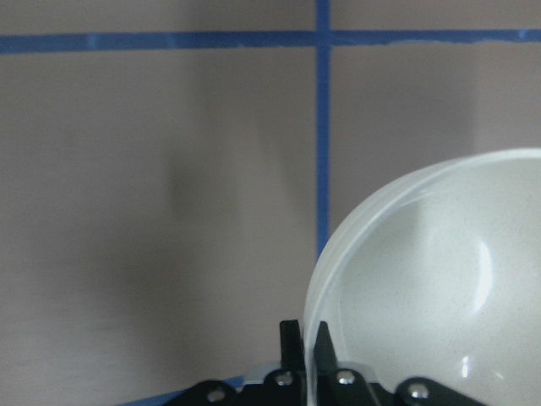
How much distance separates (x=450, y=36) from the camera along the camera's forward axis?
0.284 m

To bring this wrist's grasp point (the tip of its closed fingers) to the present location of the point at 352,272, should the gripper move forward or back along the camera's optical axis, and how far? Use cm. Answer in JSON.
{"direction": "forward", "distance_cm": 4.2}

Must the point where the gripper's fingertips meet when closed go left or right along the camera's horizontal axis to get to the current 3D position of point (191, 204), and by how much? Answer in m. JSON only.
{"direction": "left", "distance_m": 0.065}

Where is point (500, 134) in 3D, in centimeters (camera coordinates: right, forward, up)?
(18.4, 31.6, 5.7)

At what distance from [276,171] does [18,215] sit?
0.157 meters

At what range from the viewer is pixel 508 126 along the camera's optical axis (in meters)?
0.316

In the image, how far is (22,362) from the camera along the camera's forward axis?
0.792 feet

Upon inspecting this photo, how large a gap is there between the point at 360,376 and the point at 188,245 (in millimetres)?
167

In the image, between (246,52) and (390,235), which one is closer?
(390,235)

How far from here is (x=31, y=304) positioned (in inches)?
9.31

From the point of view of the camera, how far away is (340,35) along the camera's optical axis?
0.851 ft

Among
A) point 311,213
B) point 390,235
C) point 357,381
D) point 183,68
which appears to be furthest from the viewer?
point 311,213

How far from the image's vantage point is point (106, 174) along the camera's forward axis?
0.234m

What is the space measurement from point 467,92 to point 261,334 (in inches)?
9.40

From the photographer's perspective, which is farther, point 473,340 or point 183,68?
point 183,68

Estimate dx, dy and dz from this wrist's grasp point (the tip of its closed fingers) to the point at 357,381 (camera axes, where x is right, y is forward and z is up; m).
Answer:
(0.012, -0.048, 0.007)

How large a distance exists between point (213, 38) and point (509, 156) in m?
0.172

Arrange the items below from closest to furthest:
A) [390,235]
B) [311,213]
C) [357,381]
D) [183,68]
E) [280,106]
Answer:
[357,381]
[390,235]
[183,68]
[280,106]
[311,213]

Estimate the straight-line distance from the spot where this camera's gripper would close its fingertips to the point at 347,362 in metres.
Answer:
0.048

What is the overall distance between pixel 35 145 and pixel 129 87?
0.061m

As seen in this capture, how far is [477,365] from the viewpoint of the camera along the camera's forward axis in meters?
0.209

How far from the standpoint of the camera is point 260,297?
0.282 m

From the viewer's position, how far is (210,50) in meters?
0.237

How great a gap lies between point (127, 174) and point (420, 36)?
22.1 centimetres

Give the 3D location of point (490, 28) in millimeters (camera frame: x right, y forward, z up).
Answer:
(163, 292, 132)

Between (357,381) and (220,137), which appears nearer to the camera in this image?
(357,381)

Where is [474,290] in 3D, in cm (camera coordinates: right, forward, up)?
(10.7, 20.8, -4.6)
